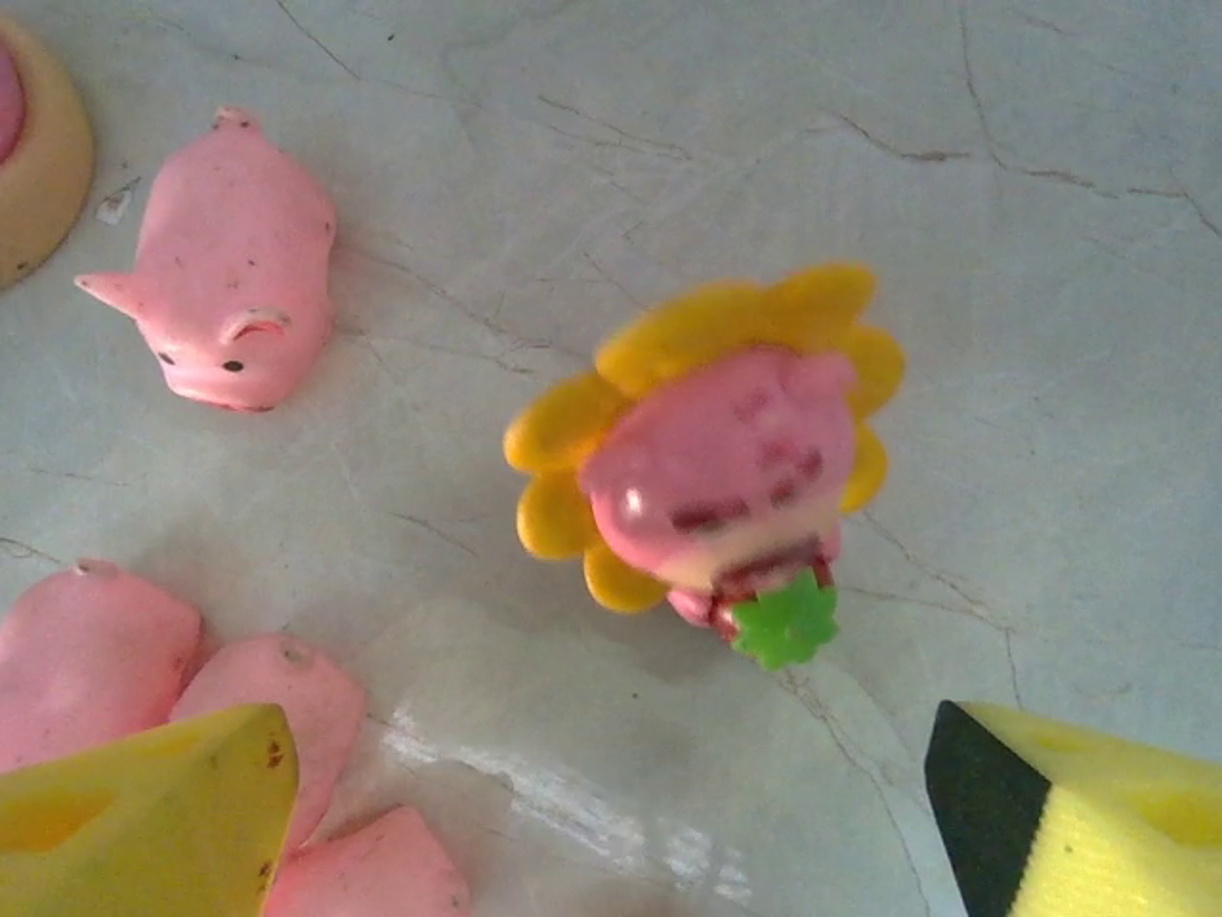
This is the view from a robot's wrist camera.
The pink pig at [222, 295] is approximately 4.0 centimeters in width.
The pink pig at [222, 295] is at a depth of 12.1 centimeters.
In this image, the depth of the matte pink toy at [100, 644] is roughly 12.8 centimeters.
